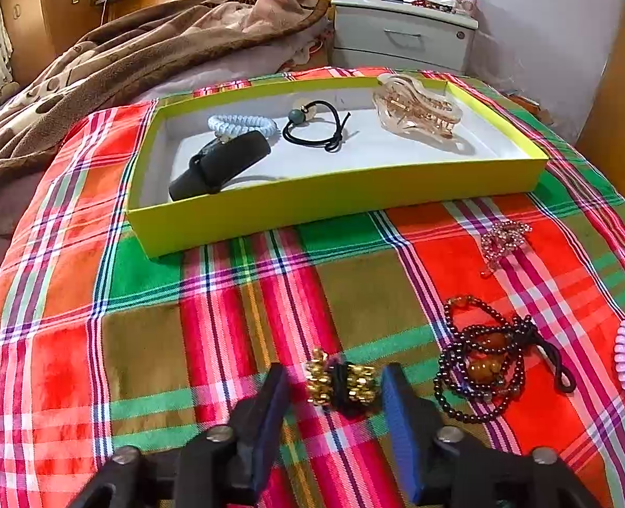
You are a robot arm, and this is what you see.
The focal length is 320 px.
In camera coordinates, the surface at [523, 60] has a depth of 36 in.
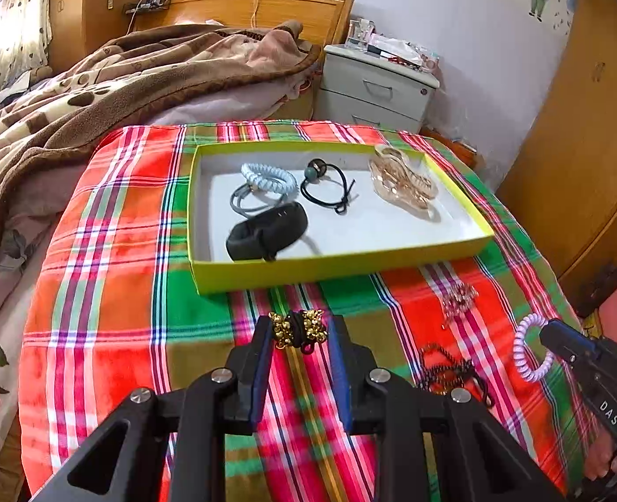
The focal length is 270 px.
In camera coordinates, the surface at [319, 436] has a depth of 5 in.
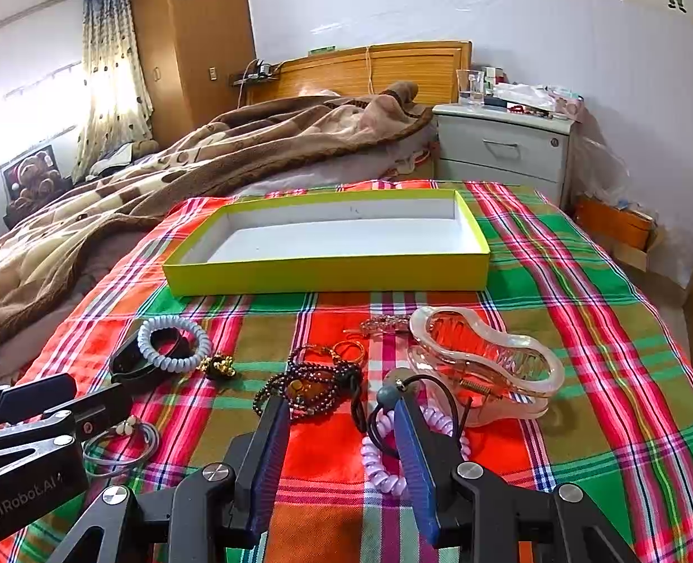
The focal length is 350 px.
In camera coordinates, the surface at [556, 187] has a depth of 31 in.
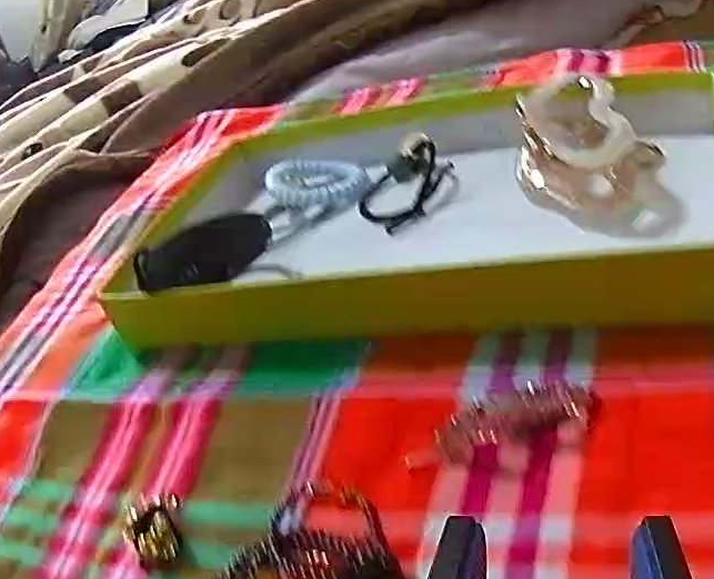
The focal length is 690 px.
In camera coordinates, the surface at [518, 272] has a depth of 8 in.
